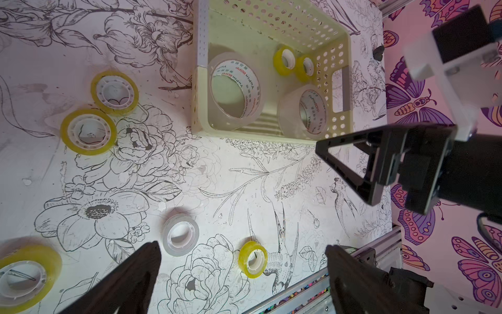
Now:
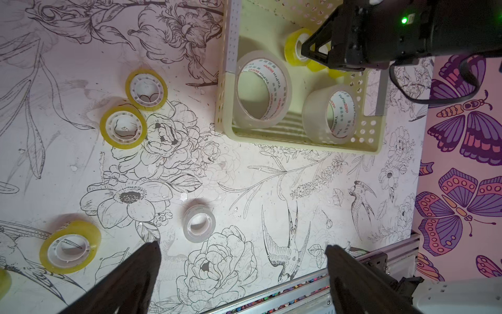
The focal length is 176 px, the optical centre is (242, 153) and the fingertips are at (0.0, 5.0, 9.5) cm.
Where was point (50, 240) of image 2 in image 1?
out of view
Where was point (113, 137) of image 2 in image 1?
[76, 143]
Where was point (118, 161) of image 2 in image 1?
[83, 170]
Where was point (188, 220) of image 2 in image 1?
[168, 231]
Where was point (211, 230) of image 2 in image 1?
[194, 240]
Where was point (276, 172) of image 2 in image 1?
[258, 173]
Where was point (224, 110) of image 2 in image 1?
[199, 103]
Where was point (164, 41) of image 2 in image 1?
[133, 46]
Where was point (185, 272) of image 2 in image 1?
[168, 295]
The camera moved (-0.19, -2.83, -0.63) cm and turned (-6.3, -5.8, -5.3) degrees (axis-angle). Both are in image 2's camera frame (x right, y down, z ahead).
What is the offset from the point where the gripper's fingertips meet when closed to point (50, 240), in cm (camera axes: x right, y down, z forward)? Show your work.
In image 1: out of view, so can't triangulate
Estimated depth ≈ 18.6 cm
Right of the camera ≈ -20.3 cm
Down from the camera ≈ 8.6 cm
Offset = (right, down, depth) − fingertips = (-20.3, 8.6, 18.6) − (0.0, 5.0, 9.5) = (-20.3, 3.6, 9.1) cm
Between the fingers? no
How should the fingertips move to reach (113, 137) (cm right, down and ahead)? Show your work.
In image 1: (76, 143)
Lens distortion: small
Without the rotation = (76, 143) rotated by (6.3, 5.8, 5.3) degrees = (107, 111)
Disparity in y = 111 − 137 = -26 px
Pixels from centre = 111 − 153 = -42 px
Depth = (focal length × move down − pixels from centre × move ahead) / disparity = (176 × (-2.83) − (-42) × (-0.63)) / (-26) = (-498.08 − 26.46) / (-26) = -524.54 / (-26) = 20.2 cm
Right of the camera = (x − centre x) × depth / focal length = (113 − 242) × 20.2 / 176 = -14.8 cm
Down from the camera = (y − centre y) × depth / focal length = (137 − 153) × 20.2 / 176 = -1.8 cm
Offset = (right, down, depth) − fingertips = (-14.8, -1.8, 20.2) − (0.0, 5.0, 9.5) = (-14.8, -6.8, 10.7) cm
Between the fingers? no
